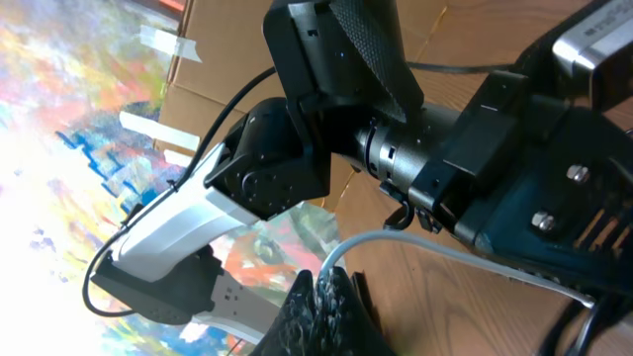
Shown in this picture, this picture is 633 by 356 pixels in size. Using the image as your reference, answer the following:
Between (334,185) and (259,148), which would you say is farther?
(334,185)

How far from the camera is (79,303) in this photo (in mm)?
1269

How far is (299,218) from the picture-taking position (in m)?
1.12

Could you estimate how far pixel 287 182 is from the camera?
0.20 m

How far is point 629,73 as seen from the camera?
14.2cm

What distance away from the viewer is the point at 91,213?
1074mm

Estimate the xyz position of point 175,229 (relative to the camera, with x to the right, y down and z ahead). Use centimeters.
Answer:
(-11.0, 4.3, 25.5)

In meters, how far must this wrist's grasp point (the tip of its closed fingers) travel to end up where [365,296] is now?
0.65

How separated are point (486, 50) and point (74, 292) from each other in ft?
5.16

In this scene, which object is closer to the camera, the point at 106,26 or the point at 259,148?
the point at 259,148

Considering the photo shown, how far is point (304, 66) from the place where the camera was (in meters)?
0.17

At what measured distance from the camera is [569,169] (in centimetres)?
12.2

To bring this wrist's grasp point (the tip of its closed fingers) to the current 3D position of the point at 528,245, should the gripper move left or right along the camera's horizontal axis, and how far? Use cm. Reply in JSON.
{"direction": "right", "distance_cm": 8.4}

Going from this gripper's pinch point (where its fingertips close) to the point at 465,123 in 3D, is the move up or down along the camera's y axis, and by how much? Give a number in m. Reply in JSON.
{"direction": "up", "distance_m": 0.058}

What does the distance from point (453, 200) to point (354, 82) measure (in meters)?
0.08

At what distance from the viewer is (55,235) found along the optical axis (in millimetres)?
1113

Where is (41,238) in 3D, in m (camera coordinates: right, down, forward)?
(-0.955, 0.219, 1.113)

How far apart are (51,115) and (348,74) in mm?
1071

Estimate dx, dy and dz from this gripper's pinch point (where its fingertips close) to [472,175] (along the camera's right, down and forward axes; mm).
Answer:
(66, -35, 37)

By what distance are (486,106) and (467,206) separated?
4.4cm

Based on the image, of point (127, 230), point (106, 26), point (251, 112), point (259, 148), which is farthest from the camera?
point (106, 26)

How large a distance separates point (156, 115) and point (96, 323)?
100.9cm

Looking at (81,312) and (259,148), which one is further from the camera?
(81,312)

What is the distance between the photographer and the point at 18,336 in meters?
1.33

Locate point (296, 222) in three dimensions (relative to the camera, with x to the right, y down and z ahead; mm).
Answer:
(-60, 159, 1124)

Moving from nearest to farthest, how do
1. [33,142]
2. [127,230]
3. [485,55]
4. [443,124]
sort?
[443,124]
[127,230]
[485,55]
[33,142]

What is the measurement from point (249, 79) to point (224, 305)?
2.086 ft
